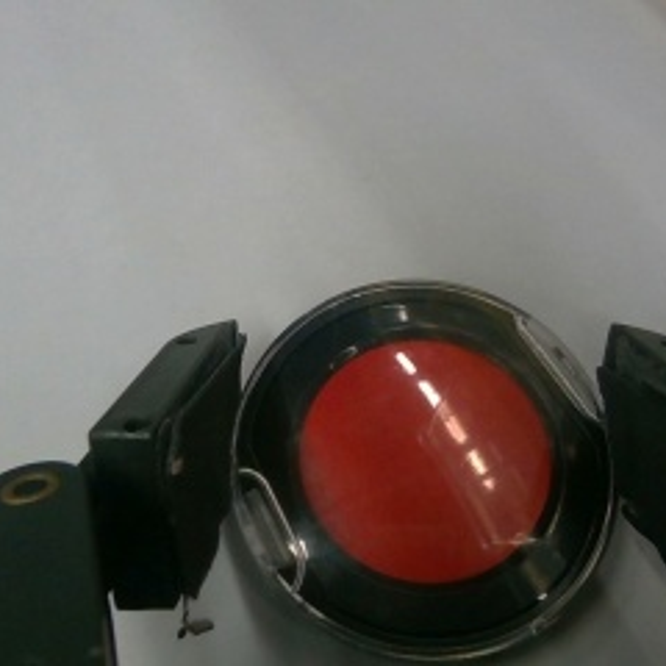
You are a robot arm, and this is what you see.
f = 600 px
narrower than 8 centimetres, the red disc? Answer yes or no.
yes
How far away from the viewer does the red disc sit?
~8.4 centimetres
